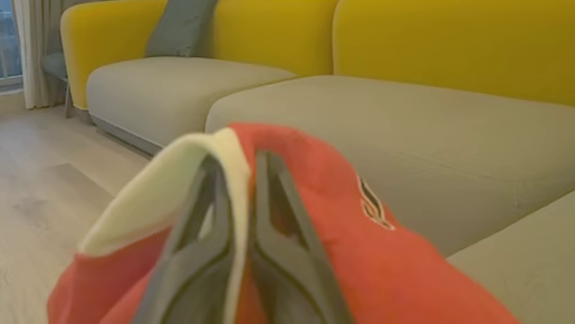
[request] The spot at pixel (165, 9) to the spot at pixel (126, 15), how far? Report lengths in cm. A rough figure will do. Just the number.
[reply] 22
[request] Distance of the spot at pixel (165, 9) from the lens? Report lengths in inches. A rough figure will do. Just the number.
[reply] 117
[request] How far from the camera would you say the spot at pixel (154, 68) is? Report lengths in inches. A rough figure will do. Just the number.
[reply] 94
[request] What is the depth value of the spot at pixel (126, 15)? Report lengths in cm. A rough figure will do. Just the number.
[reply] 294
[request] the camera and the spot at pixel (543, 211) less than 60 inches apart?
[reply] Yes.
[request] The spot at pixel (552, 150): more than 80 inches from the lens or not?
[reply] No.
